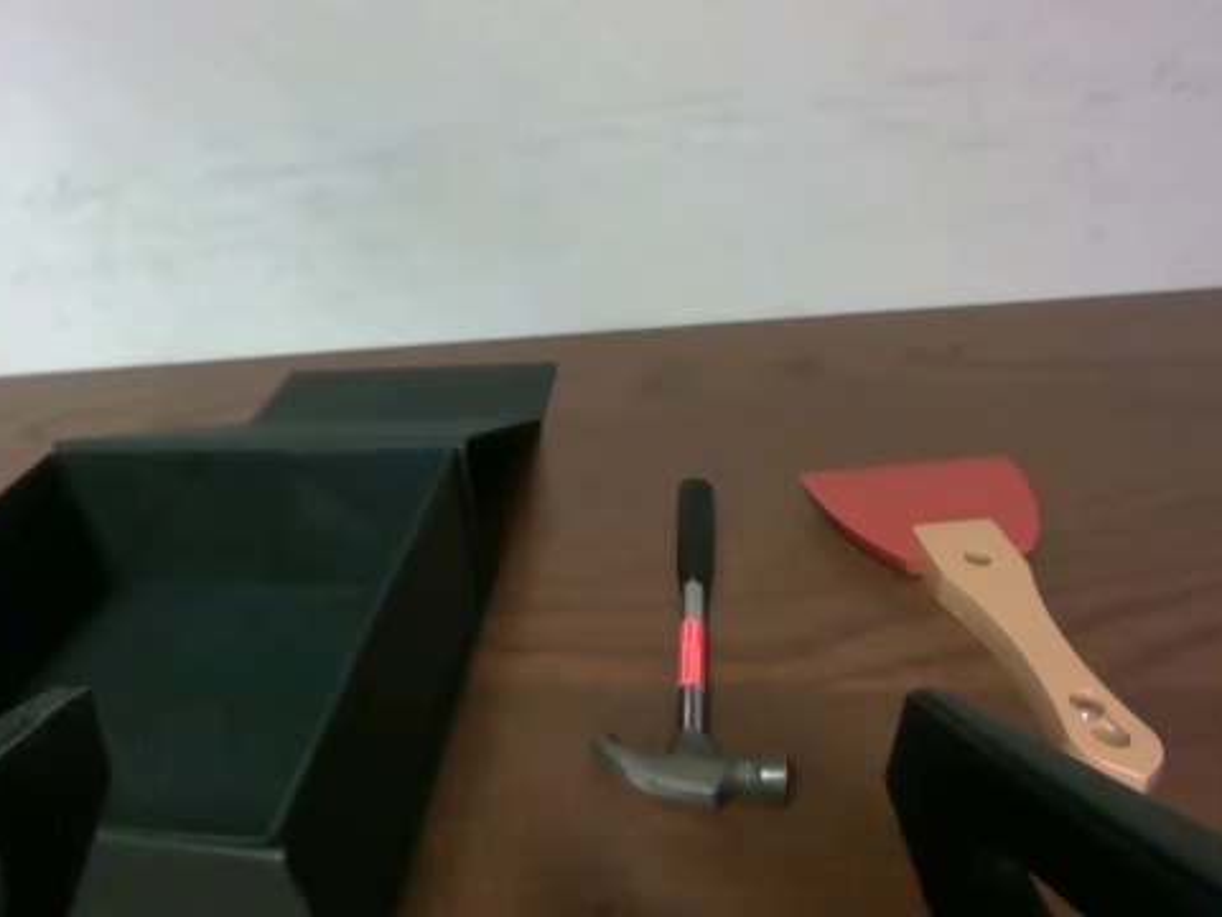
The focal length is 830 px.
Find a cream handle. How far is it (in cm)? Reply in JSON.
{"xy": [976, 576], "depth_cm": 32.1}
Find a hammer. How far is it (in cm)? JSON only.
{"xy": [693, 775], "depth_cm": 26.9}
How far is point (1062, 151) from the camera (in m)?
0.508
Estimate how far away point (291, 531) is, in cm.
36.8
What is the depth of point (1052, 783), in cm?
7.2
